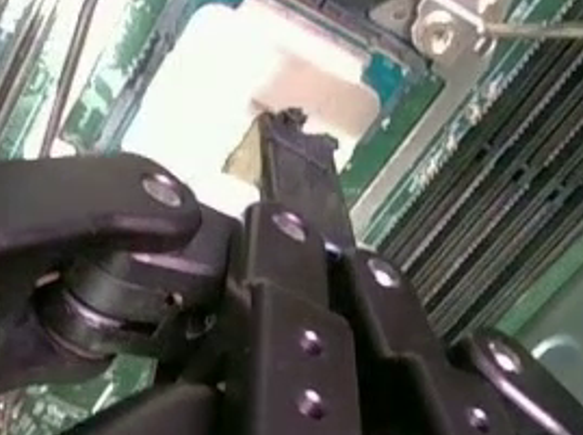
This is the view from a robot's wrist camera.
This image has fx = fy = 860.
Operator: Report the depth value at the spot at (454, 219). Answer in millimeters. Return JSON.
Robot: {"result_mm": 199}
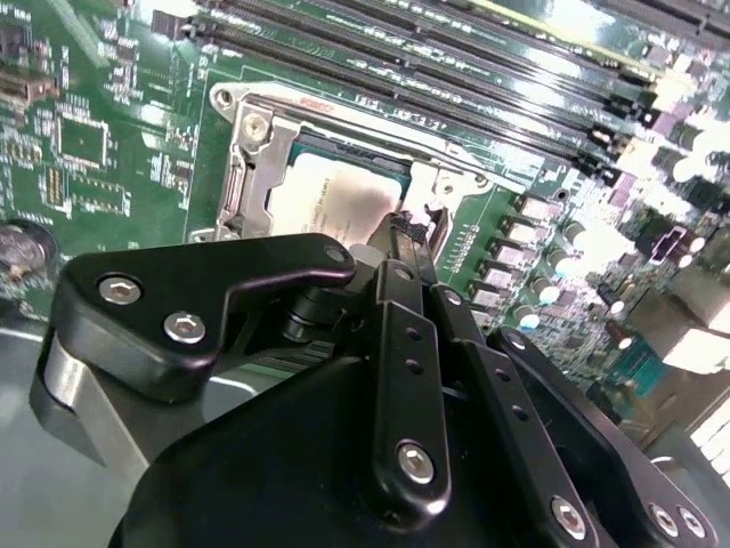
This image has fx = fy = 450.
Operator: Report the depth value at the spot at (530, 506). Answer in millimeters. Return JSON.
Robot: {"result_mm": 66}
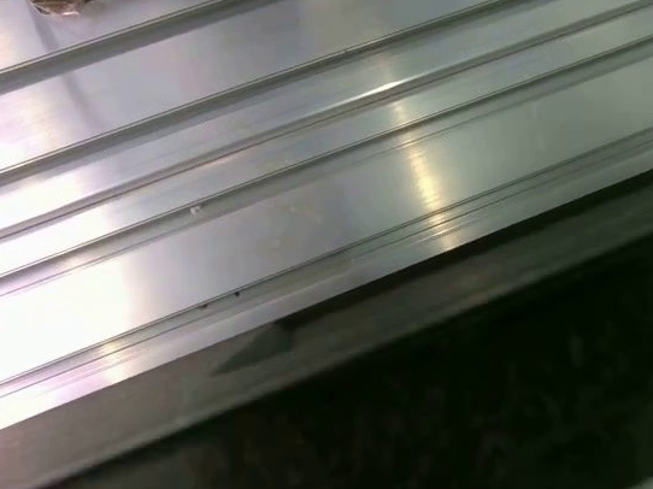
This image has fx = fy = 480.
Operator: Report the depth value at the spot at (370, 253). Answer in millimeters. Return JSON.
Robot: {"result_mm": 208}
